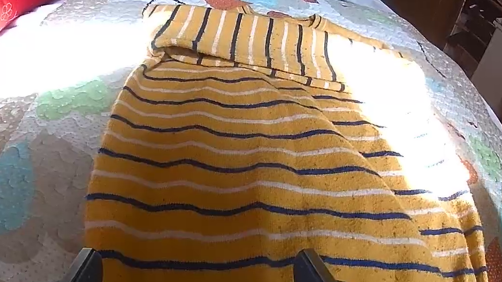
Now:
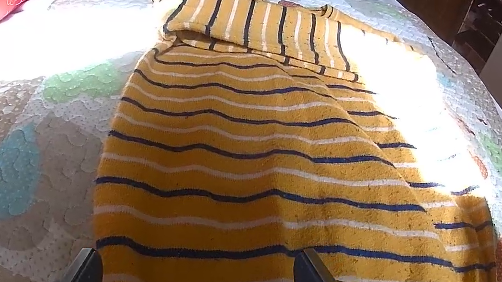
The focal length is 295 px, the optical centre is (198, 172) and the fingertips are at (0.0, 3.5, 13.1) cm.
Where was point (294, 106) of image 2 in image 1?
[280, 118]
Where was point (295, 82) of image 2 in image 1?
[281, 94]
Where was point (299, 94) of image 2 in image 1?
[284, 107]
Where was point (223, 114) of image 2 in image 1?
[210, 129]
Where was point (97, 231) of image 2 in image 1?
[88, 245]
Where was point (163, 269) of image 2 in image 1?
[151, 281]
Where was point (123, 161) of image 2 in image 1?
[112, 177]
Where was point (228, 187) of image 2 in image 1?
[213, 201]
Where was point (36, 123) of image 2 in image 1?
[29, 140]
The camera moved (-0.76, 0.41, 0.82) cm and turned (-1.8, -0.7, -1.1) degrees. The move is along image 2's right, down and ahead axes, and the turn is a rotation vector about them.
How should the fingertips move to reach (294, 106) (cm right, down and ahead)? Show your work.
Match in image 1: (280, 118)
Lens distortion: small
Without the rotation = (280, 118) rotated by (1.8, 0.7, 1.1) degrees = (286, 110)
Shift in x = 286 - 294 = -8 px, too small to triangulate
Estimated depth ≈ 25.4 cm
Right of the camera ≈ 8.8 cm
Down from the camera ≈ -6.0 cm
Offset = (right, down, depth) - fingertips = (8.8, -6.0, 25.4) - (0.0, 3.5, 13.1) = (8.8, -9.5, 12.3) cm
If I closed now, would that point be between the fingertips? no
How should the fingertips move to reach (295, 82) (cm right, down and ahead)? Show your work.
Match in image 1: (281, 94)
Lens distortion: small
Without the rotation = (281, 94) rotated by (1.8, 0.7, 1.1) degrees = (287, 85)
Shift in x = 287 - 295 = -8 px, too small to triangulate
Estimated depth ≈ 27.0 cm
Right of the camera ≈ 9.6 cm
Down from the camera ≈ -8.9 cm
Offset = (right, down, depth) - fingertips = (9.6, -8.9, 27.0) - (0.0, 3.5, 13.1) = (9.6, -12.4, 13.9) cm
If I closed now, would that point be between the fingertips? no
